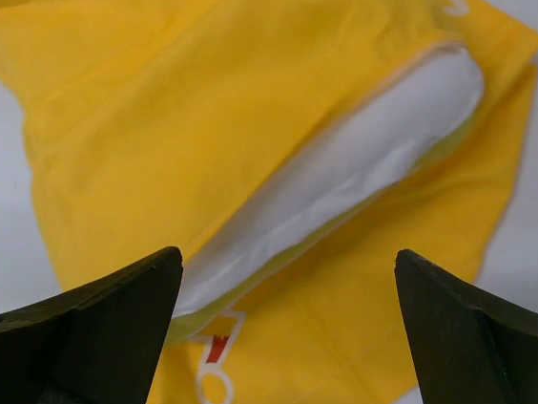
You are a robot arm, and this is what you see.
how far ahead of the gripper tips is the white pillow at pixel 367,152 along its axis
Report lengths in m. Looks like 0.10 metres.
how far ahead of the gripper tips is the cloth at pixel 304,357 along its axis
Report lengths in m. Looks like 0.03 metres.
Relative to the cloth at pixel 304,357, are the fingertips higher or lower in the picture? In the picture, the fingertips appear higher than the cloth at pixel 304,357.
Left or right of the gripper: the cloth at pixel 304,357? I'd say right.
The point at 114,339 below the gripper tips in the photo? Yes.
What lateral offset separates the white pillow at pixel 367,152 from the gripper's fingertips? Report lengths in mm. 51 millimetres to the right or so.
